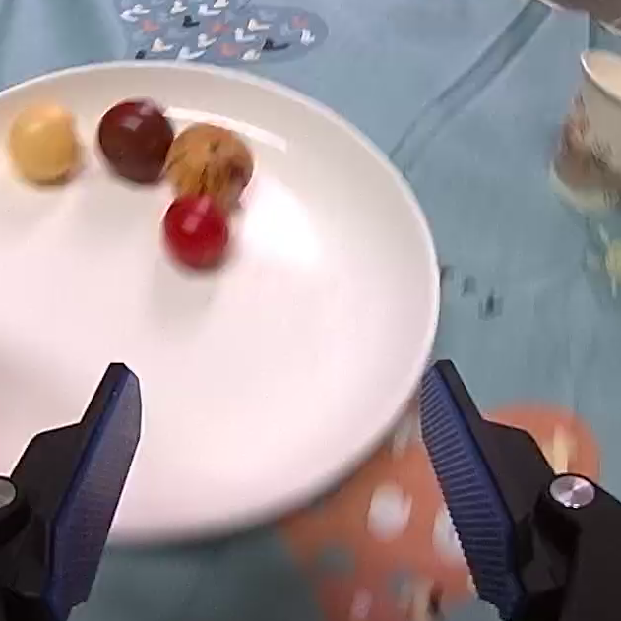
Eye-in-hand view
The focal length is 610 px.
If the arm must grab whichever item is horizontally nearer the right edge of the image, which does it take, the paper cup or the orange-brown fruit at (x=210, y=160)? the paper cup
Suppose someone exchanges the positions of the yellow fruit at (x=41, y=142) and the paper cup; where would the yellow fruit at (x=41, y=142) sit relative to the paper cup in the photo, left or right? right
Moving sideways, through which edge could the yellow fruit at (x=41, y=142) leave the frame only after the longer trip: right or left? right
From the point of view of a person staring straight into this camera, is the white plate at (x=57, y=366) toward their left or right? right
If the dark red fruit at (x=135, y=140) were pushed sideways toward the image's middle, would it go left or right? right
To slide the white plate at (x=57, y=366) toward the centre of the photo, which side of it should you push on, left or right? left
